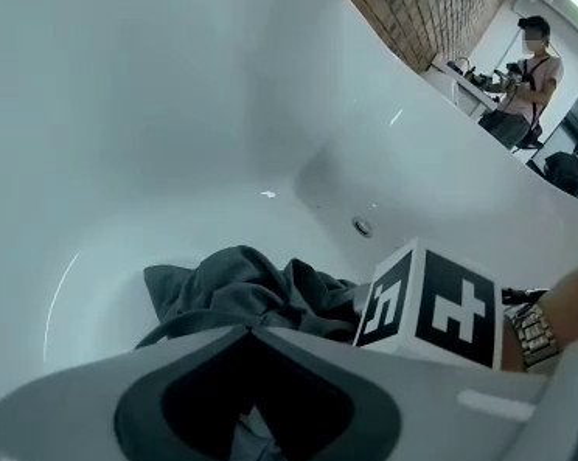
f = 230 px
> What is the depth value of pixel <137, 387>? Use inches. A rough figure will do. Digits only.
2
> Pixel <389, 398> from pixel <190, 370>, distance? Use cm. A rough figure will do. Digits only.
6
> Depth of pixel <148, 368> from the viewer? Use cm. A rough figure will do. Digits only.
6
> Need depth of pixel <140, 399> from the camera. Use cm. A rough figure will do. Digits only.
5
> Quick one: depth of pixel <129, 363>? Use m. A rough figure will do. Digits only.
0.06
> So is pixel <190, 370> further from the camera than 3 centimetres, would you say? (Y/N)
Y.
